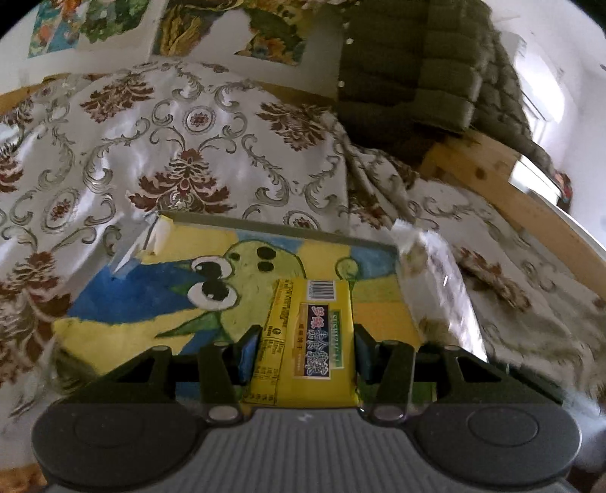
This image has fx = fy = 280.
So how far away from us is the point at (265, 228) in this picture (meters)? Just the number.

0.380

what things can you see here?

a yellow packet, a cartoon painting, a patterned cover, a dark puffy jacket, a crinkly wrapper, pictures on the wall and a black gripper

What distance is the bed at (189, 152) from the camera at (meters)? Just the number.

0.437

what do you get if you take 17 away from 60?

43

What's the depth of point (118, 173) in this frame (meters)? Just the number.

0.354

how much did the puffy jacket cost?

i can't tell the price of the jacket from a photo.

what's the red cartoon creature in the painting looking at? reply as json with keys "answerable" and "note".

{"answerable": false, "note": "the cartoon creature is green, not red, and it's not clear what it's looking at"}

